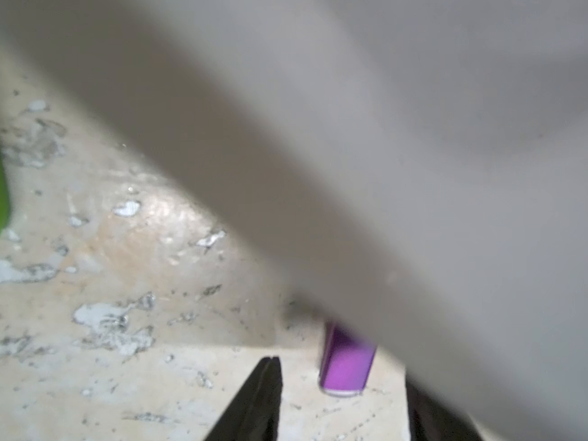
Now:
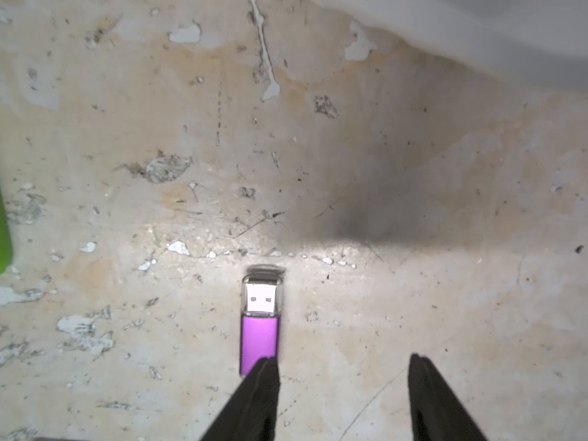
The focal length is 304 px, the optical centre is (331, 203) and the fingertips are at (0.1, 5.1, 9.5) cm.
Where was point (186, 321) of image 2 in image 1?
[254, 316]
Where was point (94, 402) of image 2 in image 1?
[119, 414]
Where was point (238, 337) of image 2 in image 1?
[320, 341]
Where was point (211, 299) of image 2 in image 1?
[292, 289]
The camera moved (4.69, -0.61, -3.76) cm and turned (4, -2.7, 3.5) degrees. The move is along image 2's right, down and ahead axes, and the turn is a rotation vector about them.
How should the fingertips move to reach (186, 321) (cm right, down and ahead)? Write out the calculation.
In image 1: (254, 316)
Lens distortion: small
Corrected for the turn = (254, 316) rotated by (-4, 2.7, -3.5) degrees = (275, 344)
Parallax in x = 275 - 186 = 89 px
Pixels from centre = 275 - 331 = -56 px
Depth = (focal length * move right - pixels from centre * move ahead) / parallax = (304 * 4.69 - (-56) * (-3.76)) / 89 = (1425.76 - 210.56) / 89 = 1215.2 / 89 = 13.7 cm
Right of the camera: about -6.6 cm
Down from the camera: about 5.0 cm
Offset = (right, down, depth) - fingertips = (-6.6, 5.0, 13.7) - (0.1, 5.1, 9.5) = (-6.7, -0.1, 4.2) cm
If I closed now, would that point be between the fingertips? no
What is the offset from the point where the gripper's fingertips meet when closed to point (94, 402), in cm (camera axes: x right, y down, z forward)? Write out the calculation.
In image 1: (119, 414)
Lens distortion: small
Corrected for the turn = (119, 414) rotated by (-4, 2.7, -3.5) degrees = (143, 453)
Parallax in y = 453 - 402 = 51 px
Pixels from centre = 453 - 203 = 250 px
Depth = (focal length * move down - pixels from centre * move ahead) / parallax = (304 * (-0.61) - 250 * (-3.76)) / 51 = (-185.44 - (-940)) / 51 = 754.56 / 51 = 14.8 cm
Right of the camera: about -11.7 cm
Down from the camera: about 9.1 cm
Offset = (right, down, depth) - fingertips = (-11.7, 9.1, 14.8) - (0.1, 5.1, 9.5) = (-11.8, 4.0, 5.3) cm
If I closed now, would that point be between the fingertips? no
